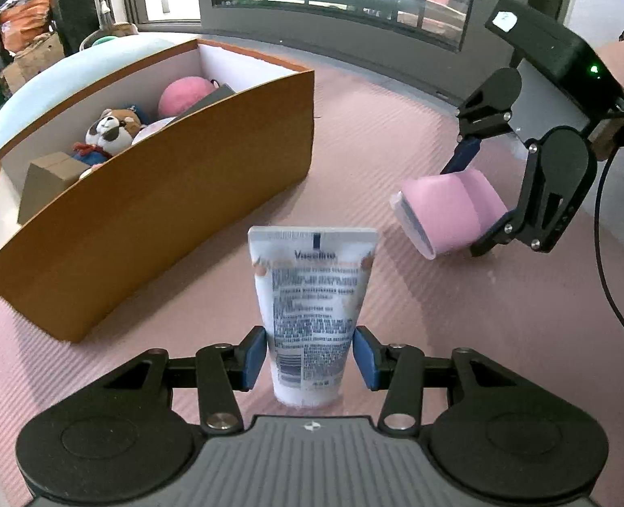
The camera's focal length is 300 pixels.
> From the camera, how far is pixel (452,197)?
21.1 cm.
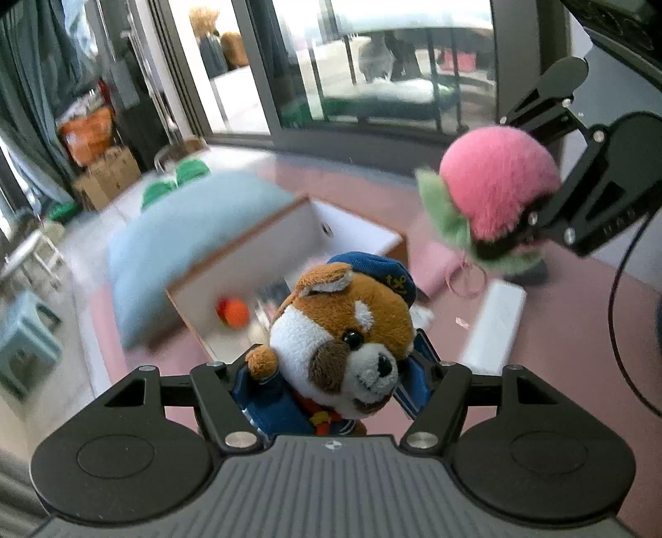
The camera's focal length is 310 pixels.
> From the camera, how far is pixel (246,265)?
45.0 cm.
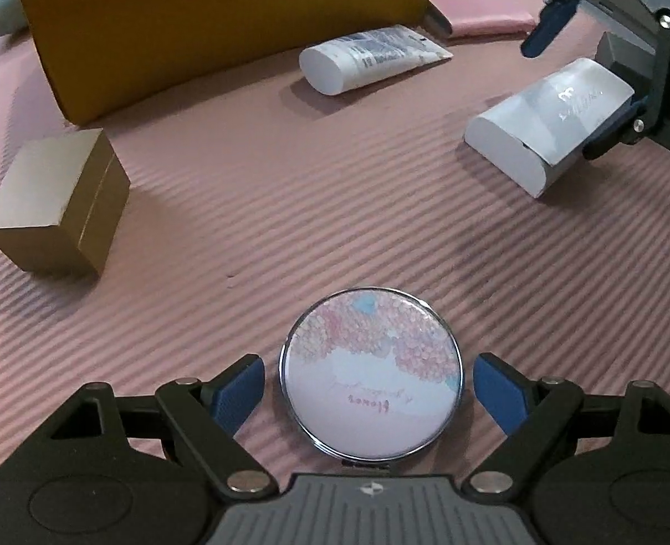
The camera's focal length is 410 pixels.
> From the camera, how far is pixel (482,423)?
15.2 cm.
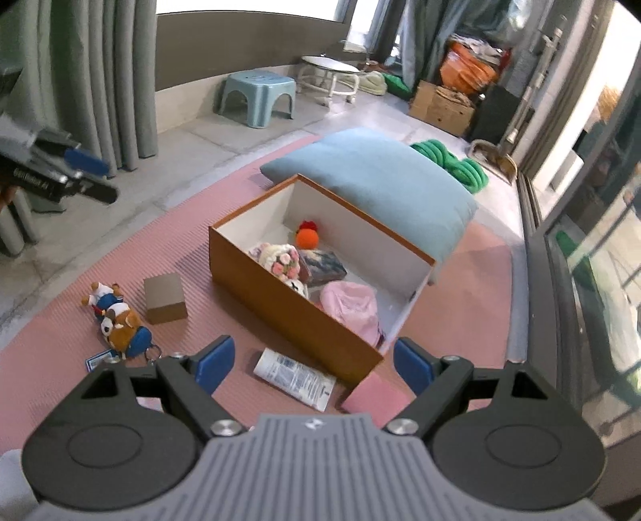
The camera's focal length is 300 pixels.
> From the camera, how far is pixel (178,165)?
65.4 cm.
